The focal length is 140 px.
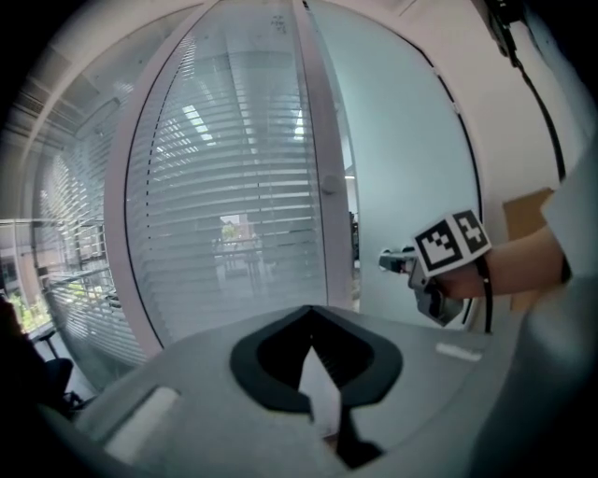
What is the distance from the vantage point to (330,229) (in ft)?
0.757

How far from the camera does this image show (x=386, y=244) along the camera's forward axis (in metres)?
0.278

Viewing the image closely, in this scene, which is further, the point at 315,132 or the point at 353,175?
the point at 353,175

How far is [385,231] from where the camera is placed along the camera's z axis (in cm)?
27.6

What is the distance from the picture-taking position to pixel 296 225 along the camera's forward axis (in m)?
0.221

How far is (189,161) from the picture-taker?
0.176 m

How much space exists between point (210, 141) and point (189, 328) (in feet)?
1.091

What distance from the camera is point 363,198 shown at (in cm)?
26.2

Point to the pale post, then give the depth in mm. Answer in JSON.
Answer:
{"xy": [323, 140], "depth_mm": 217}

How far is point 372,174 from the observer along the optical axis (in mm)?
263

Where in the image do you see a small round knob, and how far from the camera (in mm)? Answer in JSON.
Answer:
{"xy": [329, 185], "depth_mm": 225}

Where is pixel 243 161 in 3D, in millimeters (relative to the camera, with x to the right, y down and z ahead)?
(-94, -120, 197)

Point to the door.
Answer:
[402, 167]

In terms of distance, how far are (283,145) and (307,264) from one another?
0.666 feet

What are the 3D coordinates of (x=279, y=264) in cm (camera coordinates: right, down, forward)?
(-3.7, 4.5, 22.0)

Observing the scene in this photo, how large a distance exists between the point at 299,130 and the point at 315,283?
26.8cm

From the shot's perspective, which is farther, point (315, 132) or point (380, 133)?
point (380, 133)

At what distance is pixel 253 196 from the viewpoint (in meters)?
0.205

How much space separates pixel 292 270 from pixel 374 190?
227mm
